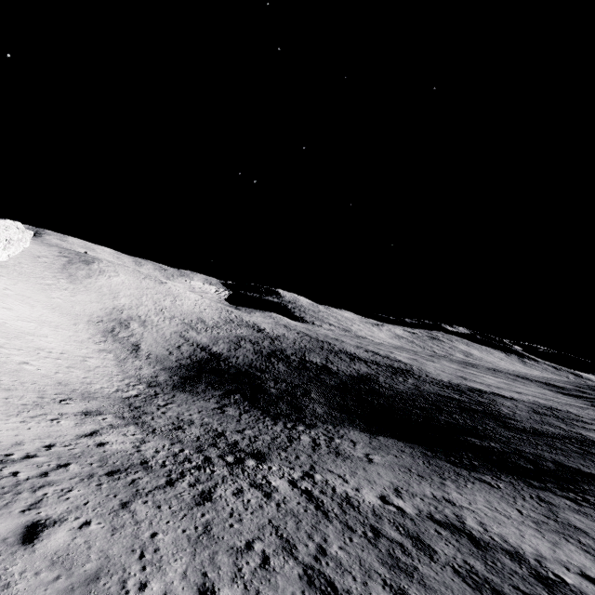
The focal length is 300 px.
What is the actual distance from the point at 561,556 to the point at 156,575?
16325 mm

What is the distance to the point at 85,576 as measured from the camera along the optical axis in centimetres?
748

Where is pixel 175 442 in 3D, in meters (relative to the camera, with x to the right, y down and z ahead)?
(-8.72, 10.38, 21.22)

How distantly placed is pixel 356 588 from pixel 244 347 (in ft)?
206

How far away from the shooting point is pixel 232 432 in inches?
1053

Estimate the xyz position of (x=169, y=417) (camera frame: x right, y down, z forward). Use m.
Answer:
(-12.24, 11.53, 28.48)

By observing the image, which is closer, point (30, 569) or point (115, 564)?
point (30, 569)

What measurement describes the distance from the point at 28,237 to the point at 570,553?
280ft

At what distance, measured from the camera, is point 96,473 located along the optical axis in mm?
13641

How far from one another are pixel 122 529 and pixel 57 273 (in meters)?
73.0

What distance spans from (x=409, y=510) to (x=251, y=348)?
57.7 meters

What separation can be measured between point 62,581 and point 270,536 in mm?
6371

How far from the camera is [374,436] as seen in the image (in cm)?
3155

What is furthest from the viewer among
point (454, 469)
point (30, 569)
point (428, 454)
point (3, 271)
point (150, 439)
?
point (3, 271)

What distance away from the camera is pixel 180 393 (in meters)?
39.7

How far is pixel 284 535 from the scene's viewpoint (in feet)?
37.2

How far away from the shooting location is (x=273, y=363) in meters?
62.0

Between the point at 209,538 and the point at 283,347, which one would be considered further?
the point at 283,347

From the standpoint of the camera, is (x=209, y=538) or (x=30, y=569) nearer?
(x=30, y=569)

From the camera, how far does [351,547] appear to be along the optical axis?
1126cm

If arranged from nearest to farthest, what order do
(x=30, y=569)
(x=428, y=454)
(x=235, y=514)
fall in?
(x=30, y=569) → (x=235, y=514) → (x=428, y=454)

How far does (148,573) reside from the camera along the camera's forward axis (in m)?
8.05

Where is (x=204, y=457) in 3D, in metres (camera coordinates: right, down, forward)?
(-6.02, 10.33, 19.16)
